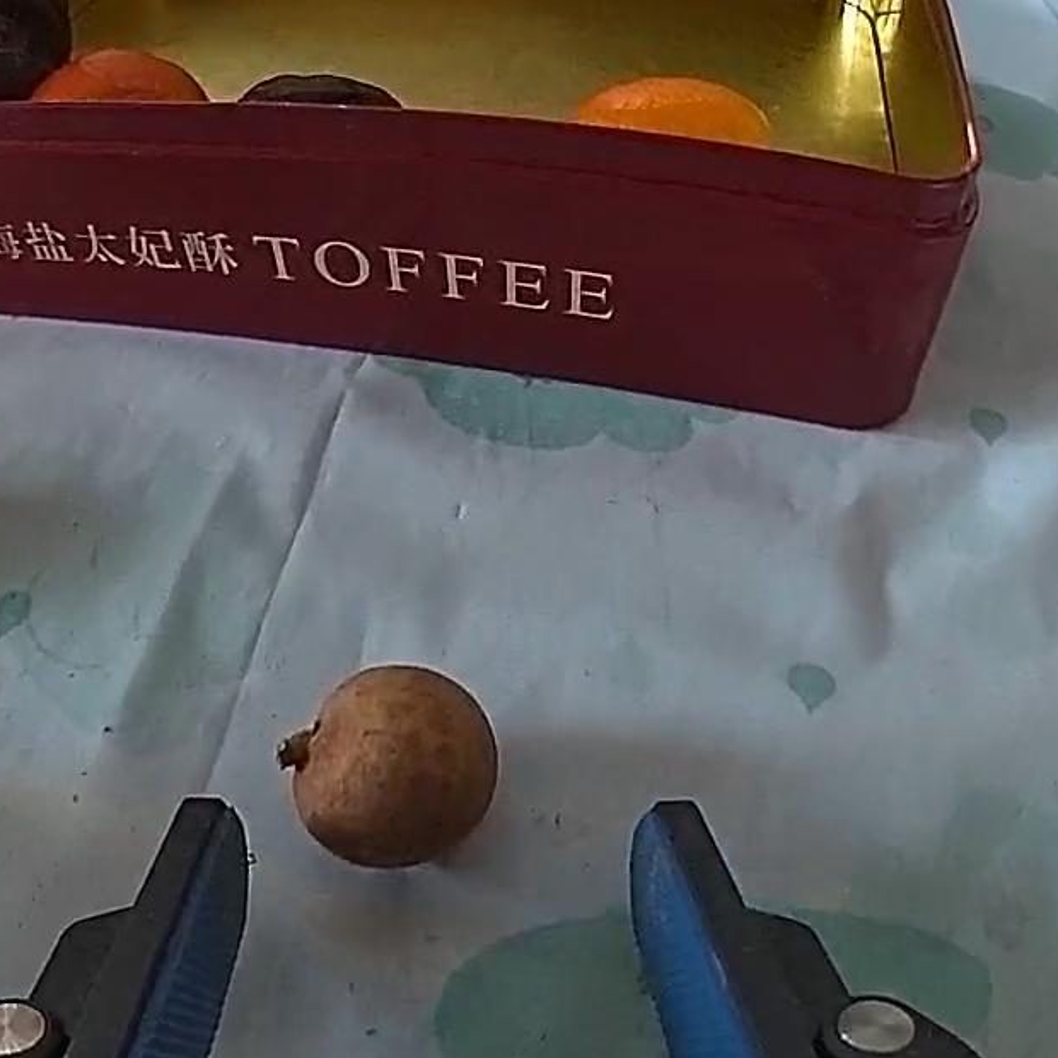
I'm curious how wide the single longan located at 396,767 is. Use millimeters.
About 26 mm across.

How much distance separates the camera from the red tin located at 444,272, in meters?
Roughly 0.167 m.

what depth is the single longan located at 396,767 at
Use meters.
About 0.119 m.

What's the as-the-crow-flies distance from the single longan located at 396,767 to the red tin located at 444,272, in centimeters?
Looks like 8.5 cm.

